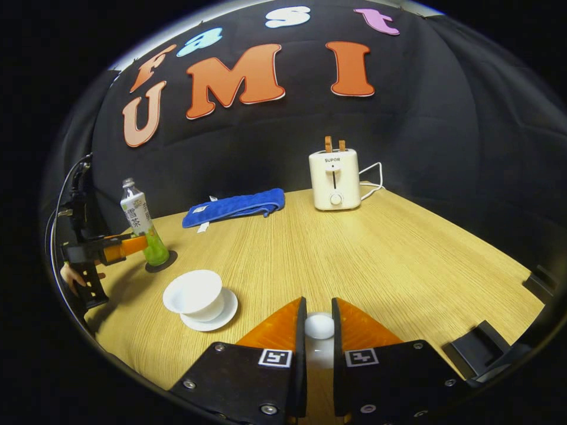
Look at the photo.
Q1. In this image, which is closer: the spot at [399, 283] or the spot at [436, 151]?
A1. The spot at [399, 283]

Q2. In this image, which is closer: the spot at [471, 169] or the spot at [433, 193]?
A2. The spot at [471, 169]

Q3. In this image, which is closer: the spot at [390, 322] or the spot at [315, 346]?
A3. The spot at [315, 346]

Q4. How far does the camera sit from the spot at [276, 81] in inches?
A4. 21.6 inches

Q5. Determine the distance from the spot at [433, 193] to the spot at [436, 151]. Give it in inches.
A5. 7.9 inches

